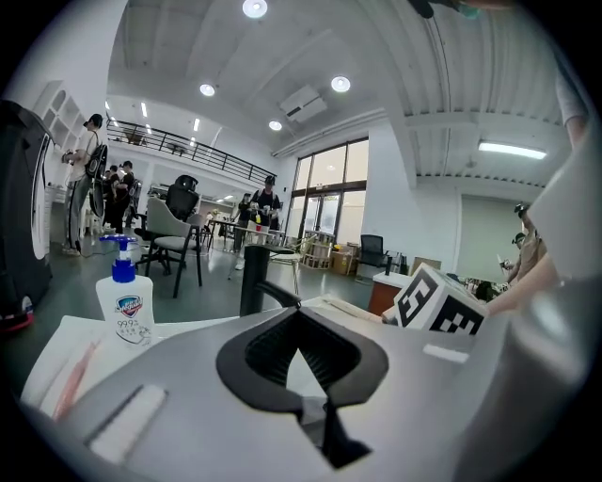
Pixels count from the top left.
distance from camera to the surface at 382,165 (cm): 328.8
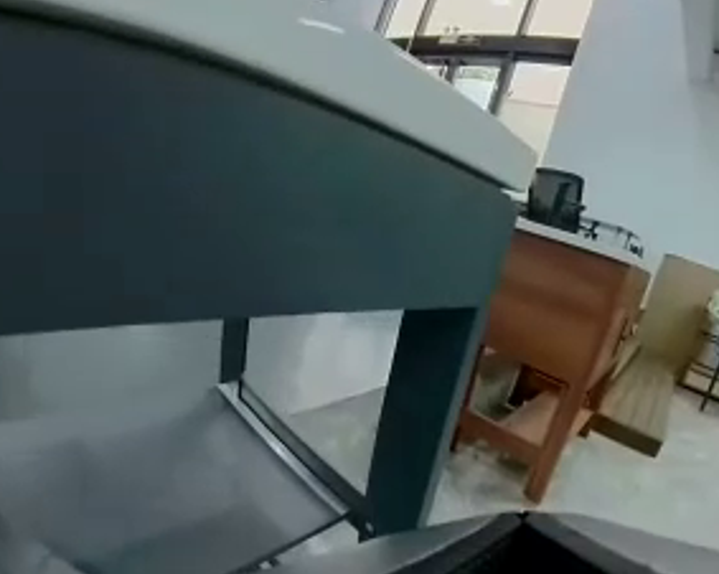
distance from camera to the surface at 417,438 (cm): 29.1
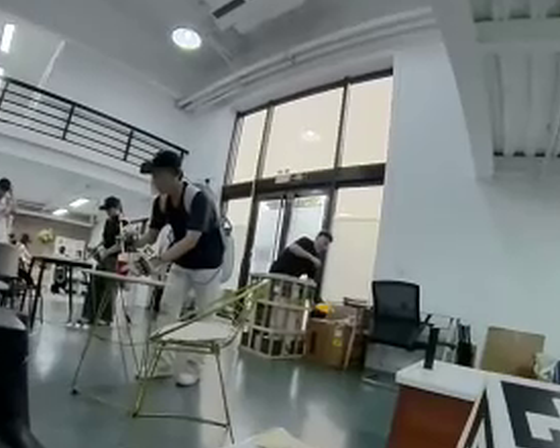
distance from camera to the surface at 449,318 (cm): 274.7
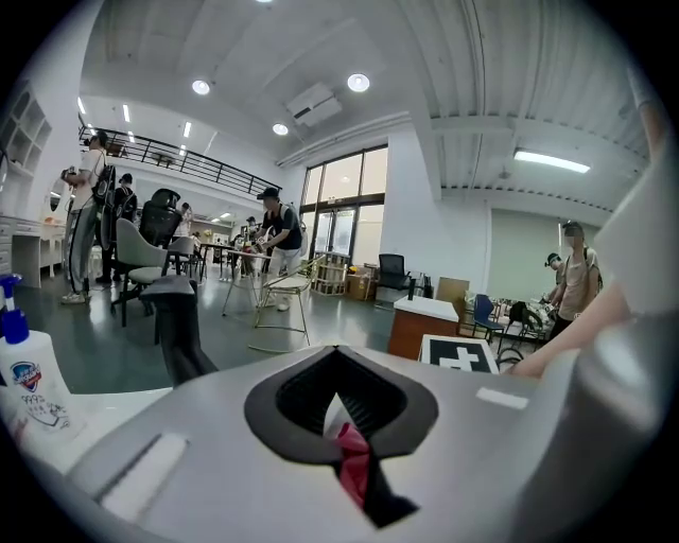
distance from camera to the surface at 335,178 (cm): 502.9
